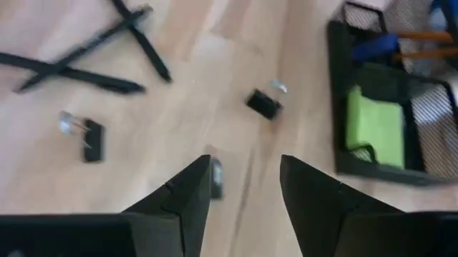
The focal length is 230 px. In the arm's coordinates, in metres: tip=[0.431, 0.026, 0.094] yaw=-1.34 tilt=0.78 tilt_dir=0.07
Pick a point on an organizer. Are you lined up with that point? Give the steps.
Organizer: pixel (422, 93)
Where the gripper would land if it went straight down: (222, 193)
Offset right in the picture: about 0.218 m
Offset up in the picture: about 0.107 m
Picture right, in the arm's axes = (cos(yaw), sin(yaw)) = (cos(-1.34), sin(-1.34)) = (0.229, -0.973)
Picture up, in the arm's axes = (-sin(yaw), cos(yaw)) = (0.973, 0.229)
Move = offset right * picture right + offset up * picture up = 0.218 * (0.229, -0.973) + 0.107 * (0.973, 0.229) = (0.154, -0.188) m
New position = tip + move = (0.431, 0.026) + (0.154, -0.188) = (0.585, -0.162) m
Distance to move = sqrt(0.154^2 + (-0.188)^2) = 0.243 m
Lined up (within 0.02 m)? 0.243 >= 0.02, so no
